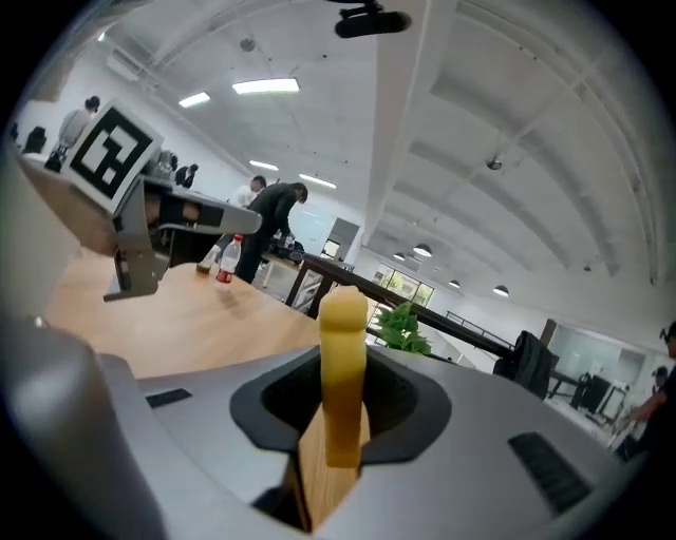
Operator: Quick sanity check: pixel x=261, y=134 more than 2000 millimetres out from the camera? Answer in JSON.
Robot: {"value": true}
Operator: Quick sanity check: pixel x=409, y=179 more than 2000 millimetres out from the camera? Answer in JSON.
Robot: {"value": true}
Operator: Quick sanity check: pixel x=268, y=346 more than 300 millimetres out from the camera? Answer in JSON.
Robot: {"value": true}
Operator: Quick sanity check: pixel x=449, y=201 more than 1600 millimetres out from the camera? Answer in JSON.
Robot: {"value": true}
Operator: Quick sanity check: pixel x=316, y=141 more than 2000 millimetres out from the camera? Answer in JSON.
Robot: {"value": true}
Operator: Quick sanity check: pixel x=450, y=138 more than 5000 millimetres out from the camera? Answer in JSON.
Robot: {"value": false}
